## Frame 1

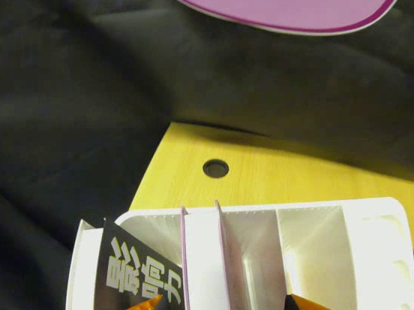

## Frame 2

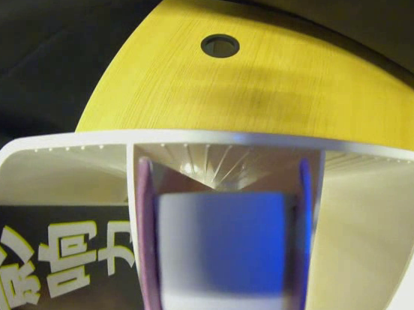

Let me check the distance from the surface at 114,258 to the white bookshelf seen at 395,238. 8.1 inches
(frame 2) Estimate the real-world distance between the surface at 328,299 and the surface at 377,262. 3.7 inches
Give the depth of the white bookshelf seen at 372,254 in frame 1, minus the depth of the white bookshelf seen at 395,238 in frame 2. 3.3 inches
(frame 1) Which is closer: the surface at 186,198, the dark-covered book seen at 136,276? The dark-covered book seen at 136,276
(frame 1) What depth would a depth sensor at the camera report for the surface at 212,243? 6.1 inches
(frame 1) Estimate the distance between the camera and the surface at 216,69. 14.4 inches
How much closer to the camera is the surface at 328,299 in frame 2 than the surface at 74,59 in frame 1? 5.8 inches
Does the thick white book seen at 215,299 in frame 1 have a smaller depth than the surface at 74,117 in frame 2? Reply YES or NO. YES
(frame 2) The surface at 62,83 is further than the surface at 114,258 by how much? 11.7 inches
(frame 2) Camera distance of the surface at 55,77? 16.5 inches
